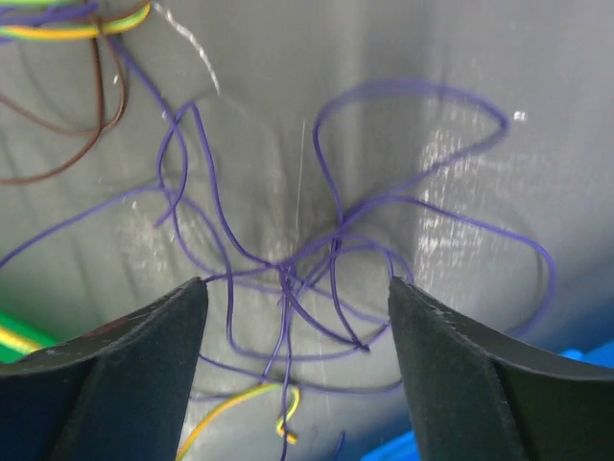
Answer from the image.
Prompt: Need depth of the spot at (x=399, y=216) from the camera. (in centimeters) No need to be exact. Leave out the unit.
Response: 15

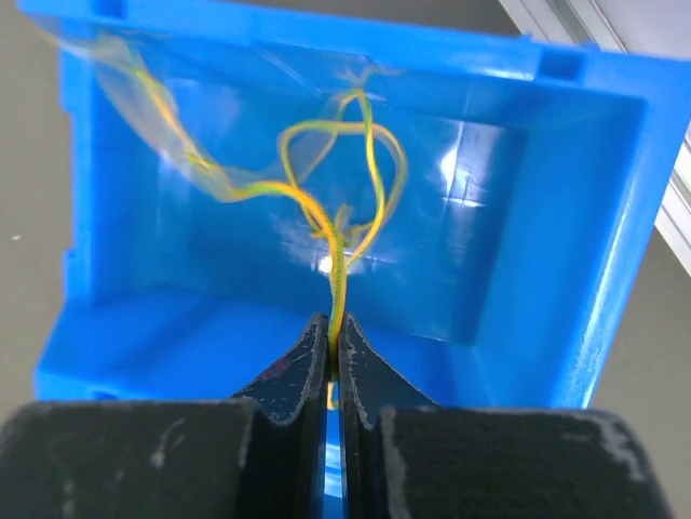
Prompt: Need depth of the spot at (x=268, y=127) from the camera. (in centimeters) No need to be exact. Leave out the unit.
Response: 24

